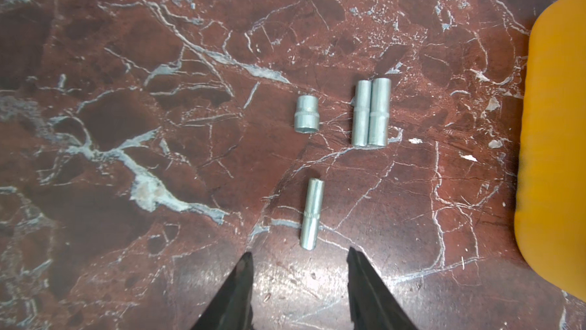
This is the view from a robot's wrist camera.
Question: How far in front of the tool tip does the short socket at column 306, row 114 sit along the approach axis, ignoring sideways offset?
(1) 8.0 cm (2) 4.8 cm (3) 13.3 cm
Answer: 1

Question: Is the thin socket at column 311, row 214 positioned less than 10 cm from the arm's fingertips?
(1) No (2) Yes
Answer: 2

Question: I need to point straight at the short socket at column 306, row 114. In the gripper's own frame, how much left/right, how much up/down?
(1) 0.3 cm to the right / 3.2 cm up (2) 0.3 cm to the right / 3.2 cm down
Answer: 1

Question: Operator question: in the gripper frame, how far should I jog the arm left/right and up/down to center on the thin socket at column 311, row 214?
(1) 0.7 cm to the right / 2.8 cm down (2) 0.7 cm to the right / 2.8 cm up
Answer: 1

